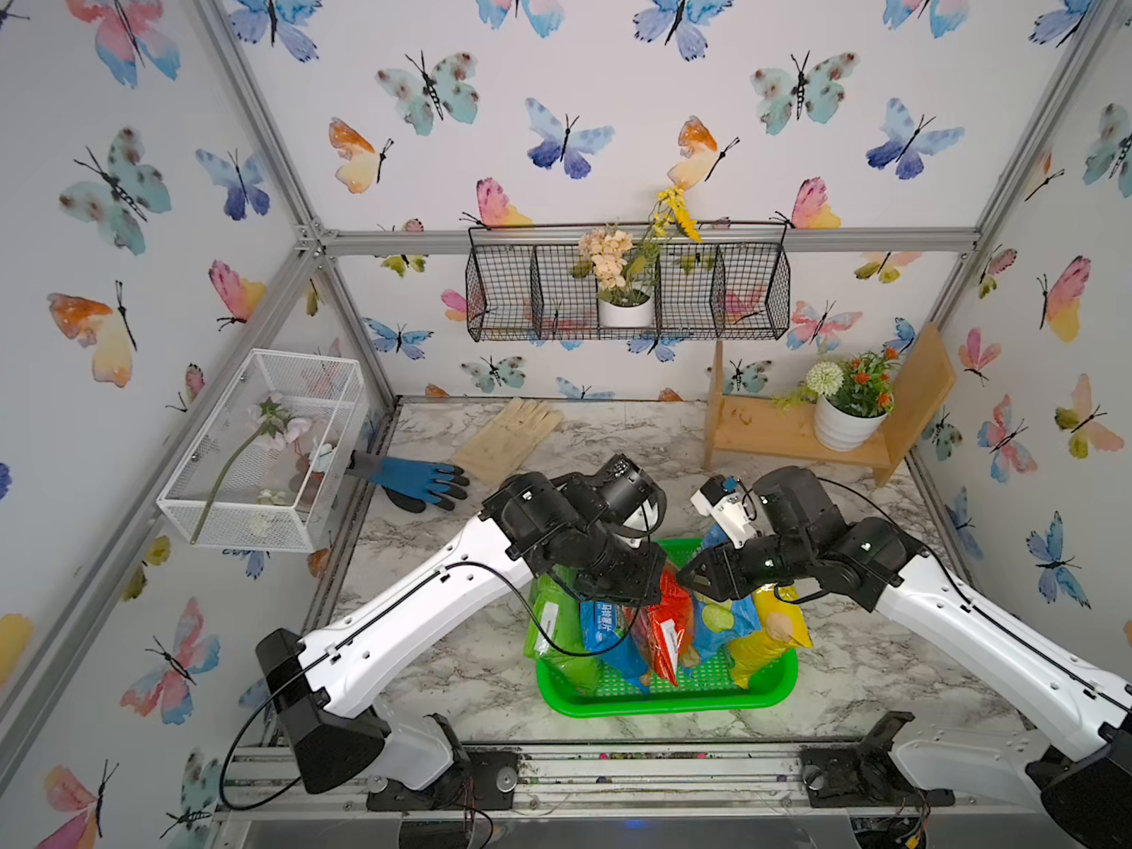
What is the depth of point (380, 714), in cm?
50.4
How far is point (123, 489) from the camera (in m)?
0.592
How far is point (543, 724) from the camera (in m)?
0.804
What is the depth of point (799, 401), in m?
0.994
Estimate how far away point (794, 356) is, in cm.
115.5
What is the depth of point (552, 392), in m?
1.251
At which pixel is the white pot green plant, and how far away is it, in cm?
(852, 397), 97.8 cm
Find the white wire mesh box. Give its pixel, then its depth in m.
(264, 470), 0.740 m
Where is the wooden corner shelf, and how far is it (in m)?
(736, 422), 1.094 m
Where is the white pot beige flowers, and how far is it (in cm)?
(625, 293), 91.4 cm
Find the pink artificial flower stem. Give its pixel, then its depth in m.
(268, 422), 0.754 m
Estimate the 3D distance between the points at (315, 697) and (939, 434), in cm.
117.6
